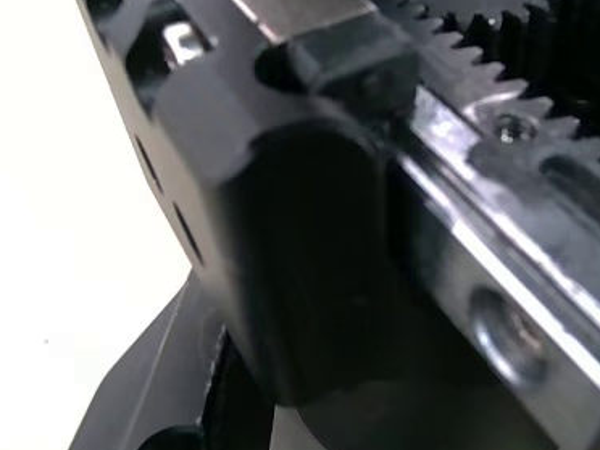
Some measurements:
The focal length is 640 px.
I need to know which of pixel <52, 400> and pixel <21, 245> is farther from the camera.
Pixel <21, 245>.

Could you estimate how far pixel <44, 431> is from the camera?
~0.096 m.

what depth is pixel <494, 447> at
~0.072 m.

